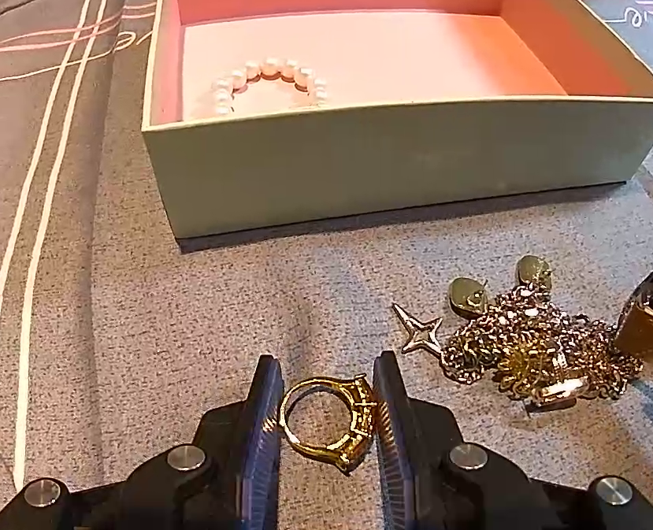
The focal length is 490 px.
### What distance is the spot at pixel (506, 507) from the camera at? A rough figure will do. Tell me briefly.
The spot at pixel (506, 507) appears at a camera distance of 7 centimeters.

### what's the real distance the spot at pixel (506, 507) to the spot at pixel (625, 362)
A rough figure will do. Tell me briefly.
Straight-line distance, the spot at pixel (506, 507) to the spot at pixel (625, 362): 10 centimeters.

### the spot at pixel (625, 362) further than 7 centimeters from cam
yes

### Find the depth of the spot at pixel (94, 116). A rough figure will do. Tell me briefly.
The depth of the spot at pixel (94, 116) is 20 centimeters.

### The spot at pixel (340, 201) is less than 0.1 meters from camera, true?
no

